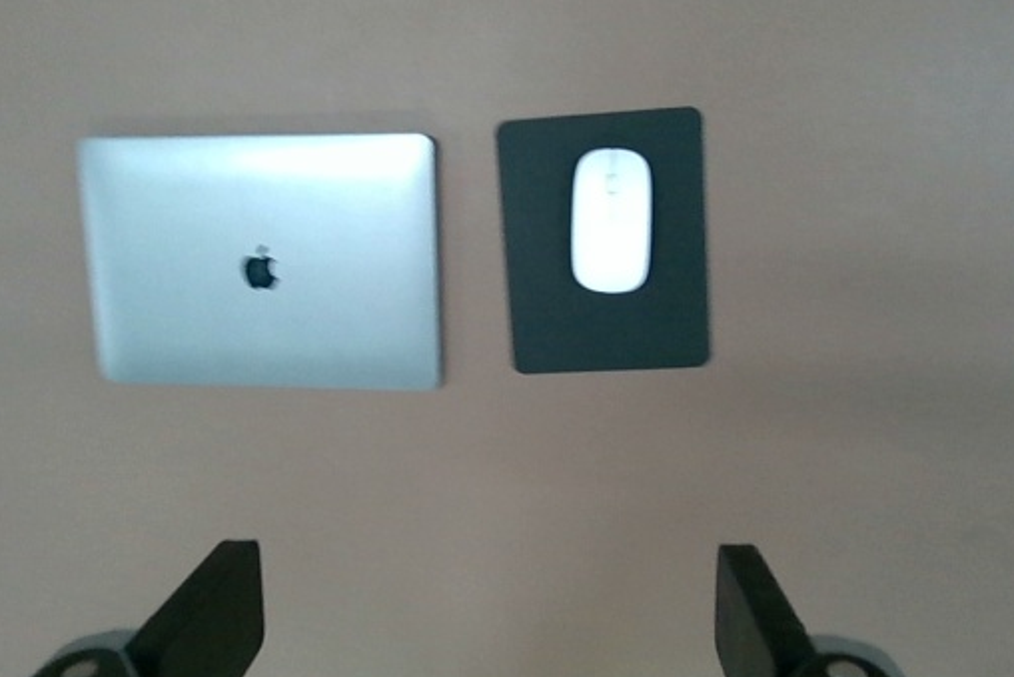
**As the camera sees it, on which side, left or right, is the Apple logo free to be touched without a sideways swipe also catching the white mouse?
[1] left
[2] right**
[1]

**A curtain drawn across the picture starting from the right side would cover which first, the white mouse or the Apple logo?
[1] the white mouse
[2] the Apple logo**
[1]

